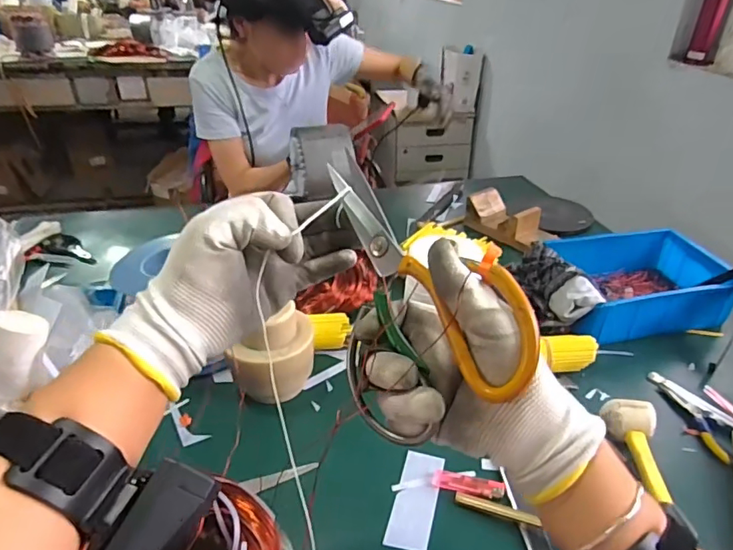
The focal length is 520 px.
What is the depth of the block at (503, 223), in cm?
108.1
